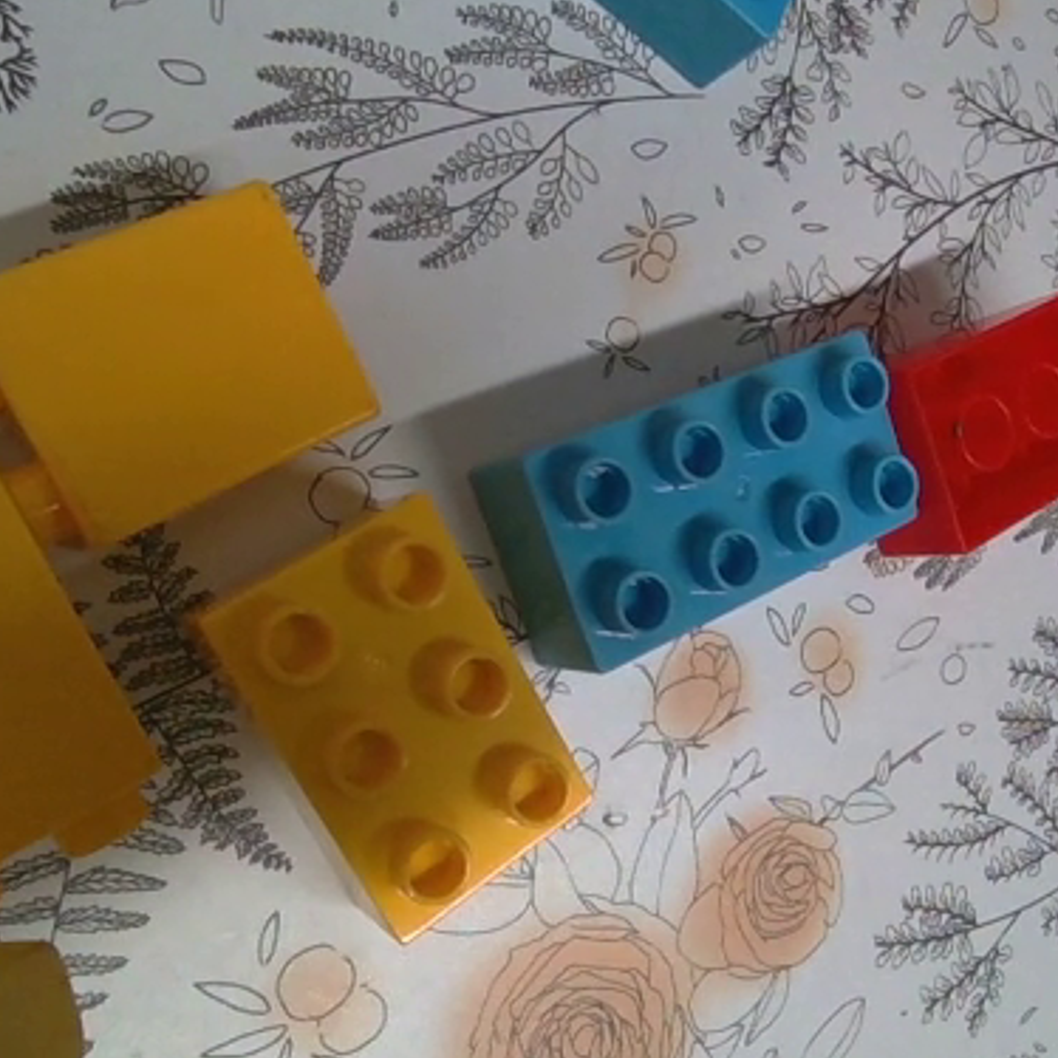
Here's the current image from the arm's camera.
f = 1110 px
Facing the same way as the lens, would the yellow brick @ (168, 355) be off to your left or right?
Left.
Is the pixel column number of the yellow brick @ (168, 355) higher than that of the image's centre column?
No.
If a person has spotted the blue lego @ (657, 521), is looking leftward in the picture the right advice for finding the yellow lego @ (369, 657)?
Yes.
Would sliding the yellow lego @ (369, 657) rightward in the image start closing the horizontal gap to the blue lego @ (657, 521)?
Yes.
